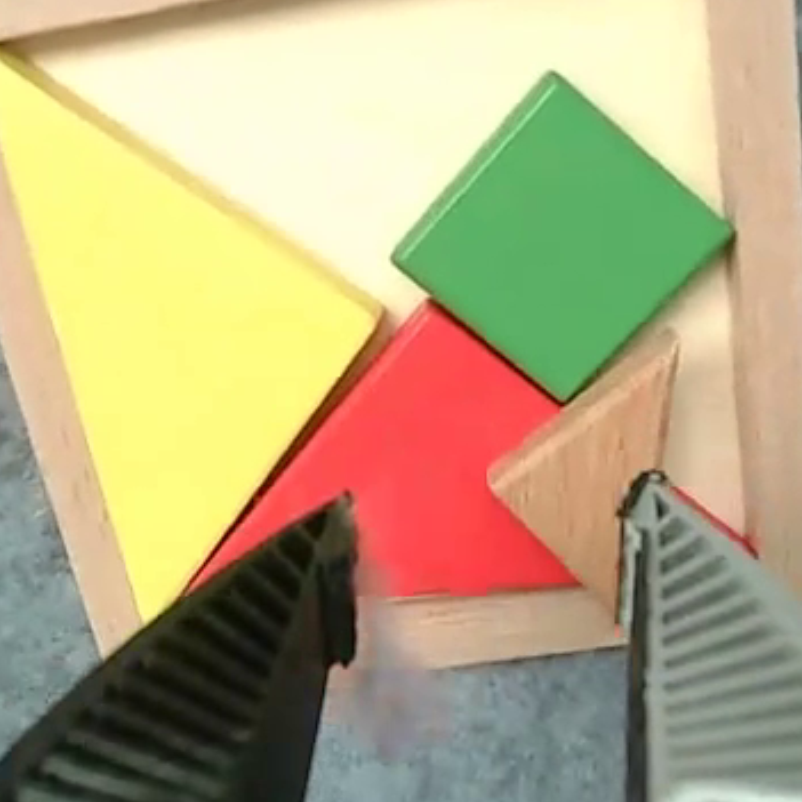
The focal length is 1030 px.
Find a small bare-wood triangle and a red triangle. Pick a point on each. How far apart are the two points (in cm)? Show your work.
Small bare-wood triangle: pixel (597, 471), depth ~ 14.9 cm
Red triangle: pixel (414, 492), depth ~ 16.1 cm
Difference across the image ~ 2.7 cm
Depth difference = 16.1 - 14.9 = 1.2 cm
Straight-line distance = sqrt(difference across the image**2 + depth difference**2) = sqrt(2.7**2 + 1.2**2) = 3.0 cm
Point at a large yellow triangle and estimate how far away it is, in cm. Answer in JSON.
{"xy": [151, 318], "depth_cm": 15.2}
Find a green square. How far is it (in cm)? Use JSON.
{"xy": [563, 238], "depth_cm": 14.7}
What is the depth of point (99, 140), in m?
0.145
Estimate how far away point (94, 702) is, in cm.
9.1
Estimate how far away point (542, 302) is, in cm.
15.0
